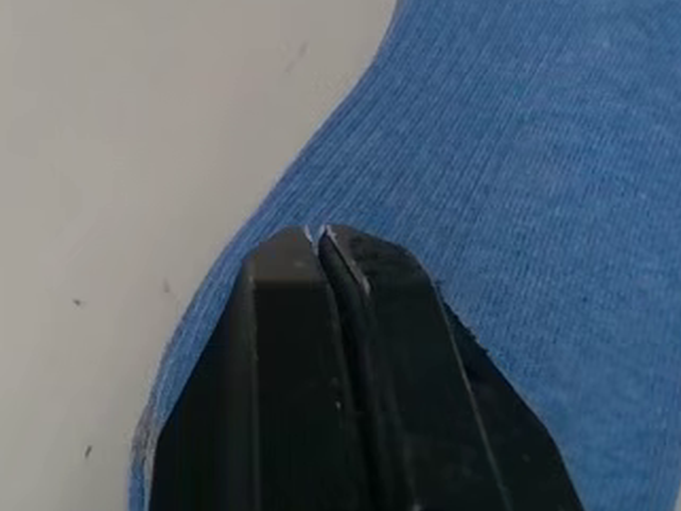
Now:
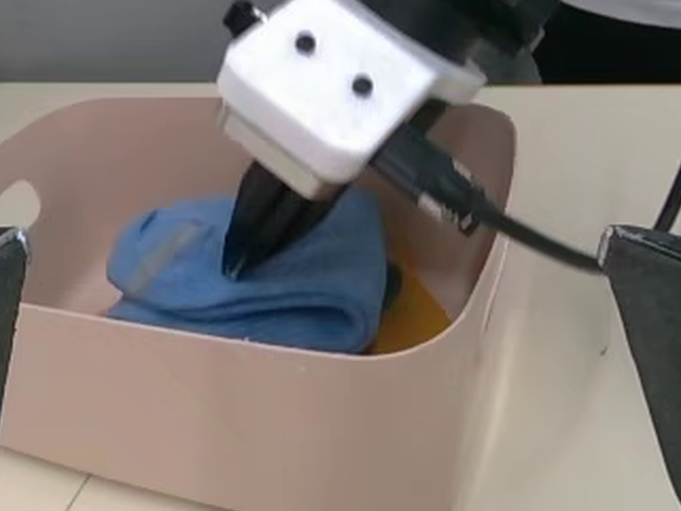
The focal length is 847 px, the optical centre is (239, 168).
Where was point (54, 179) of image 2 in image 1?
out of view
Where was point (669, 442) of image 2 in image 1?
on the gripper
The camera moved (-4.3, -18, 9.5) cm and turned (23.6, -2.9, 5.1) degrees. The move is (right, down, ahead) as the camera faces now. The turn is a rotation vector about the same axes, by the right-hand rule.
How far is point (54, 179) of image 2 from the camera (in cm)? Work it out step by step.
Same point in image 1: out of view, so can't triangulate
Estimated depth: about 43.4 cm
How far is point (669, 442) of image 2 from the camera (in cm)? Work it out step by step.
Same point in image 1: it moves with the camera, so can't triangulate
Estimated depth: about 8.9 cm
